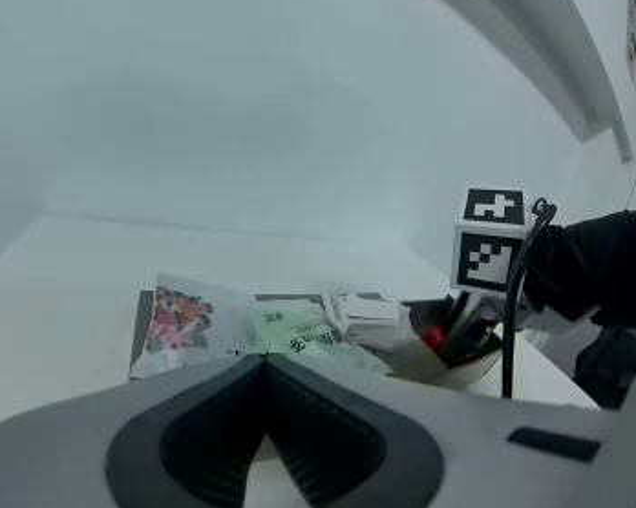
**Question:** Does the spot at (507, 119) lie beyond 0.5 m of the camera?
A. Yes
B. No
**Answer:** A. Yes

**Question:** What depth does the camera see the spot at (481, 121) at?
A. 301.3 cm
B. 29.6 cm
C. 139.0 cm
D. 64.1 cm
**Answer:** D. 64.1 cm

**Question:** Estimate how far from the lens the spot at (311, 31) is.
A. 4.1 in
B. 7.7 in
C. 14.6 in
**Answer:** C. 14.6 in

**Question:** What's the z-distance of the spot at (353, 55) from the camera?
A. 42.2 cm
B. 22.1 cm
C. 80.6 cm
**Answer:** A. 42.2 cm

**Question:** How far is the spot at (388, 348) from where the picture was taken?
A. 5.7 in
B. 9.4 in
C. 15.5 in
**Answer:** B. 9.4 in

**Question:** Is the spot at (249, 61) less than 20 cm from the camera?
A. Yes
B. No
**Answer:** B. No

